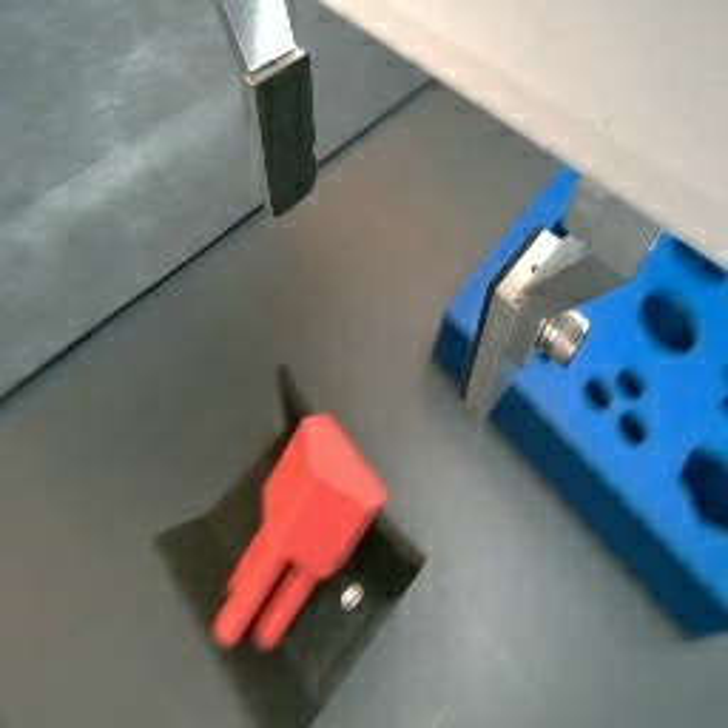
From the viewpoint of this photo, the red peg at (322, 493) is 22 cm away.
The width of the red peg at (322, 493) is 4 cm.
